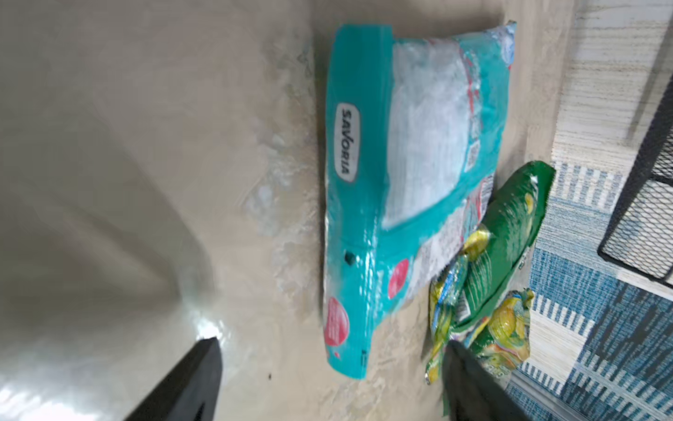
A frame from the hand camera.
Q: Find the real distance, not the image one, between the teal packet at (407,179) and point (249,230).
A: About 0.06m.
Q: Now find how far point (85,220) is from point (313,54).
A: About 0.08m.
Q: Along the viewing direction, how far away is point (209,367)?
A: About 0.09m.
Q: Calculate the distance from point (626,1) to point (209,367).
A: About 0.41m.
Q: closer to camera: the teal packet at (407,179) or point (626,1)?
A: The teal packet at (407,179).
